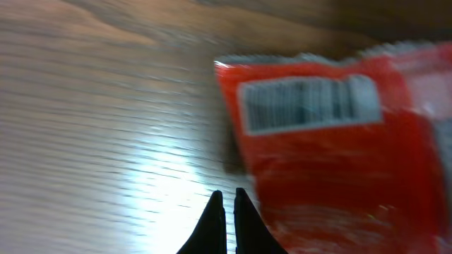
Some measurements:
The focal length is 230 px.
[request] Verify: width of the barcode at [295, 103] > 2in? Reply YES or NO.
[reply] NO
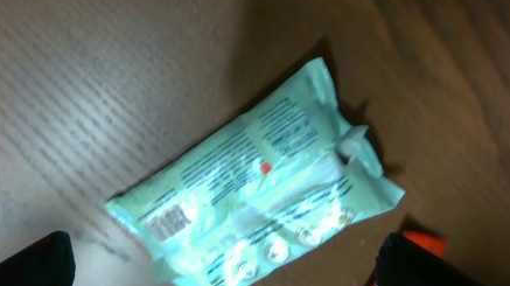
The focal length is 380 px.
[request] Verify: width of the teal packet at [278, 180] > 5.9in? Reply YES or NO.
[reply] NO
